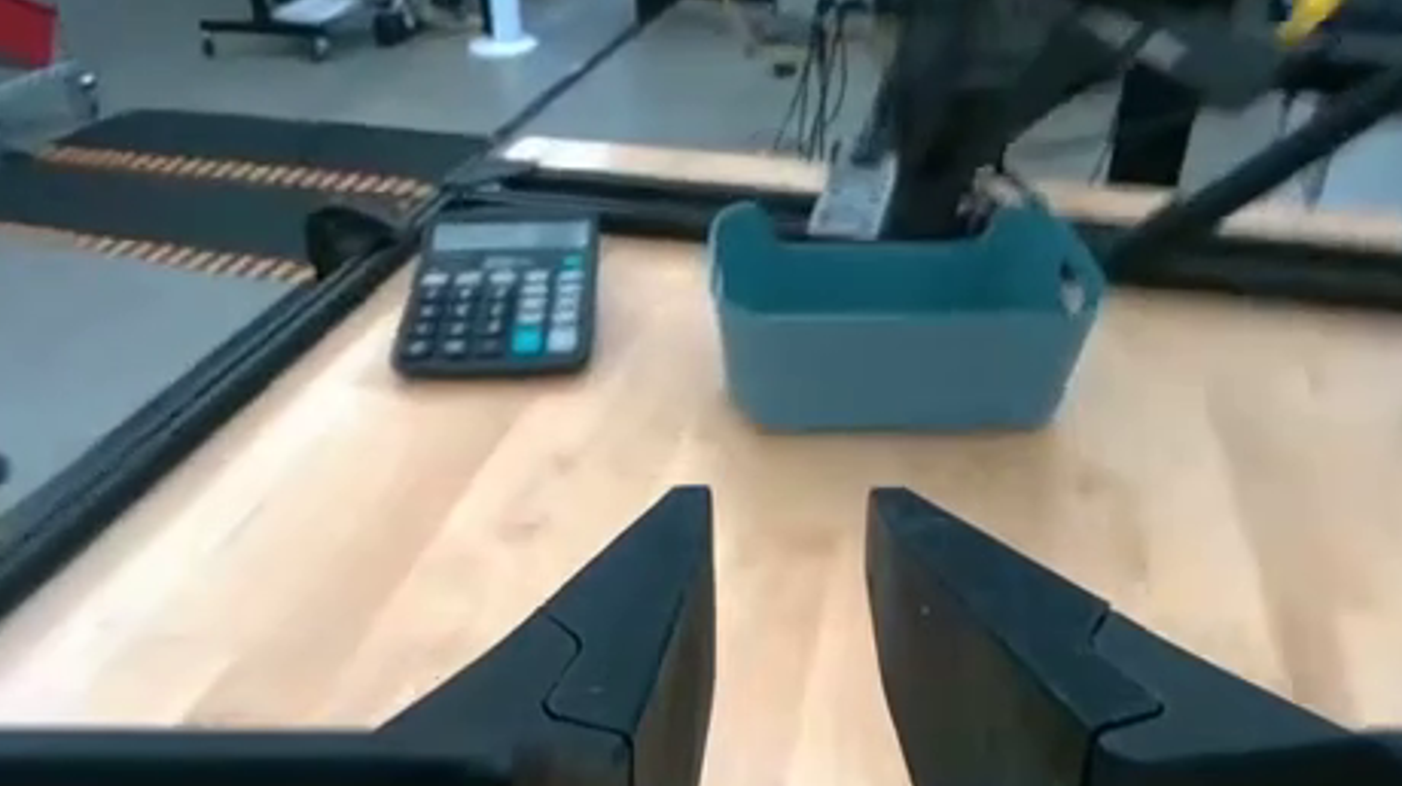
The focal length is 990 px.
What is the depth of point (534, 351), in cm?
58.7
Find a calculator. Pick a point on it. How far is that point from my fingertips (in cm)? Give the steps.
Where the fingertips would meet: pixel (807, 532), depth ~ 11.0 cm
Calculator: pixel (501, 318), depth ~ 60.9 cm
Forward = object depth - fingertip depth = 60.9 - 11.0 = 49.9 cm
Right of the fingertips ~ -14.2 cm
Down from the fingertips ~ -4.5 cm
Straight-line distance = sqrt(forward**2 + right**2 + down**2) = sqrt(49.9**2 + (-14.2)**2 + (-4.5)**2) = 52.1 cm
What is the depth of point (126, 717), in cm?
38.8
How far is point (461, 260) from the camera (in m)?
0.656
